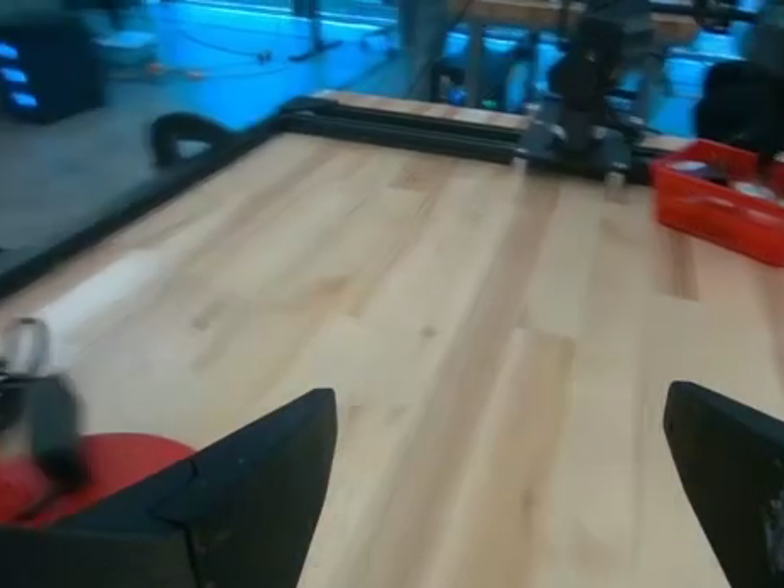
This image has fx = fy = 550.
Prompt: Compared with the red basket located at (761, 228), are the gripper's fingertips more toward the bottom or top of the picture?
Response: bottom

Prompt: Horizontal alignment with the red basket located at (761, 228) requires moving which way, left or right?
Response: right

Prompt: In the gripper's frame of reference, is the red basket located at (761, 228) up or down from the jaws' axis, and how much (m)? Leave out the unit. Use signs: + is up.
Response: -0.040

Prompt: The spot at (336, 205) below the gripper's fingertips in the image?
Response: no

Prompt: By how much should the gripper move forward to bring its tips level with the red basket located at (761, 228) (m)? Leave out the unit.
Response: 0.370

